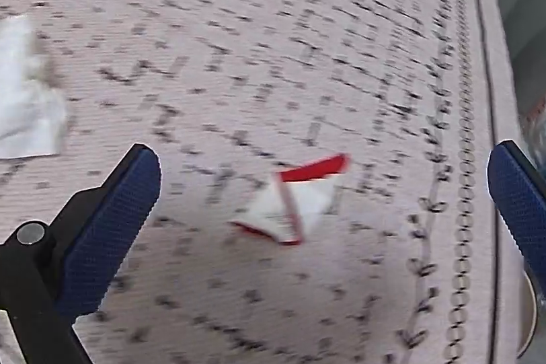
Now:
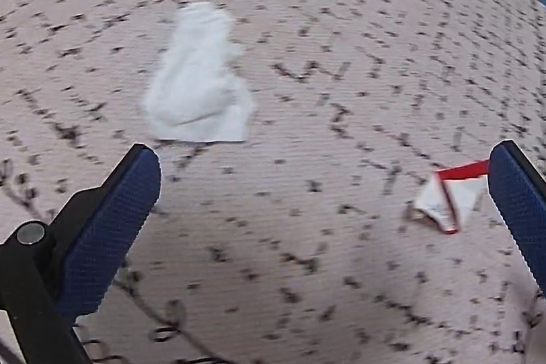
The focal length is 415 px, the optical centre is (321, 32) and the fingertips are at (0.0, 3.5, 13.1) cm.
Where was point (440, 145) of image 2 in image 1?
[288, 140]
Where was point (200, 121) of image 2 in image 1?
[8, 137]
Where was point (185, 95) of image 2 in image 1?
out of view
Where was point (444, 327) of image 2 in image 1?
[284, 353]
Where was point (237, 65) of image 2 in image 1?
[56, 75]
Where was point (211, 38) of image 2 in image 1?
[12, 52]
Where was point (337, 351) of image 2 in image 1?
out of view
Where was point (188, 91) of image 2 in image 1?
out of view
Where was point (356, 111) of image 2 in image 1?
[187, 110]
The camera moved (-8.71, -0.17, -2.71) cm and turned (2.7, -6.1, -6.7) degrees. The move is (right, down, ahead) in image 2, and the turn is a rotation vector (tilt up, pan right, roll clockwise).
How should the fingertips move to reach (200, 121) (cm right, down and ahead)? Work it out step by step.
Same point in image 1: (8, 137)
Lens distortion: too large to triangulate
Estimated depth ≈ 21.2 cm
Right of the camera ≈ -6.5 cm
Down from the camera ≈ 4.8 cm
From the fingertips = (right, down, depth) − fingertips = (-6.5, 4.8, 21.2) − (0.0, 3.5, 13.1) = (-6.5, 1.3, 8.1) cm
Would the fingertips close on that exact spot? no
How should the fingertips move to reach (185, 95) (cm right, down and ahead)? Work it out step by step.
Same point in image 1: out of view, so can't triangulate
Estimated depth ≈ 20.2 cm
Right of the camera ≈ -6.9 cm
Down from the camera ≈ 3.2 cm
From the fingertips = (right, down, depth) − fingertips = (-6.9, 3.2, 20.2) − (0.0, 3.5, 13.1) = (-6.9, -0.3, 7.1) cm
Would the fingertips close on that exact spot? no
